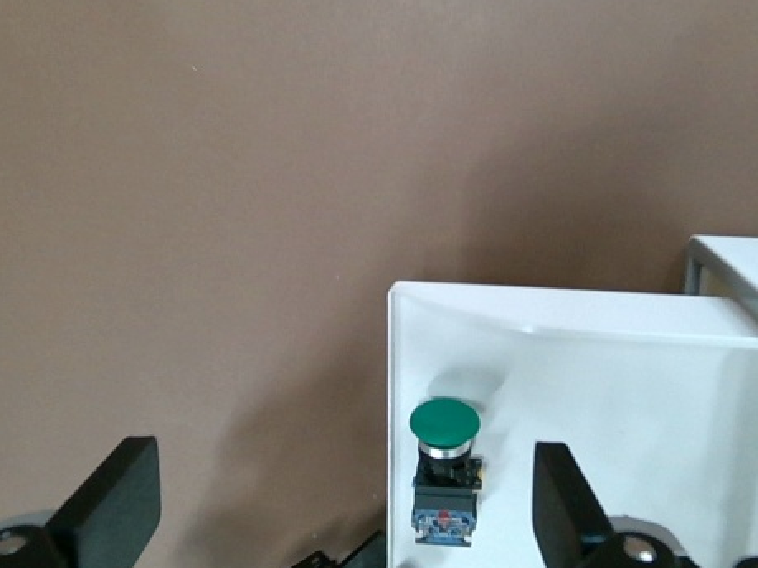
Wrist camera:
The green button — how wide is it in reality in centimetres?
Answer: around 3.8 cm
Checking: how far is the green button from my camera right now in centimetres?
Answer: around 34.9 cm
